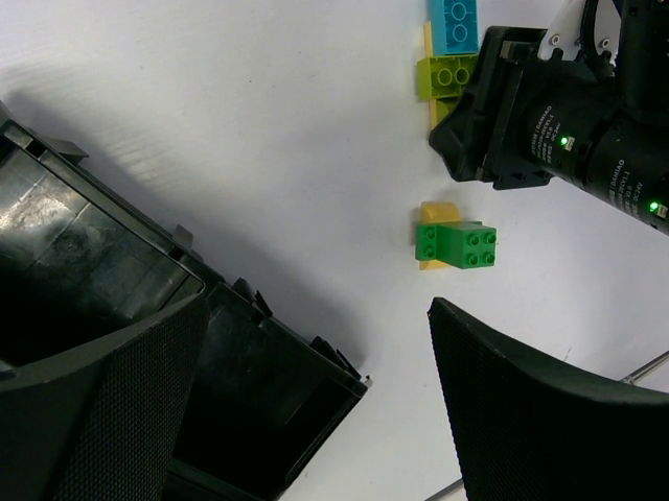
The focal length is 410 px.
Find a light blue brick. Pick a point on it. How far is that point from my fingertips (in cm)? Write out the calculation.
Where the fingertips would meet: pixel (316, 301), depth ~ 14.9 cm
Light blue brick: pixel (453, 21), depth ~ 32.6 cm
Ahead = object depth - fingertip depth = 32.6 - 14.9 = 17.7 cm
Right of the fingertips ~ 10.3 cm
Down from the fingertips ~ -20.4 cm
Total distance = sqrt(ahead**2 + right**2 + down**2) = sqrt(17.7**2 + 10.3**2 + (-20.4)**2) = 28.9 cm
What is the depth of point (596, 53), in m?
0.230
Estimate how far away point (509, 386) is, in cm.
8.2
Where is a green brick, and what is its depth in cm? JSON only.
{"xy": [460, 246], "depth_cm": 32.4}
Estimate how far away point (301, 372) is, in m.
0.366
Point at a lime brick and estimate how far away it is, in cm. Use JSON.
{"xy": [447, 75], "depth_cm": 33.3}
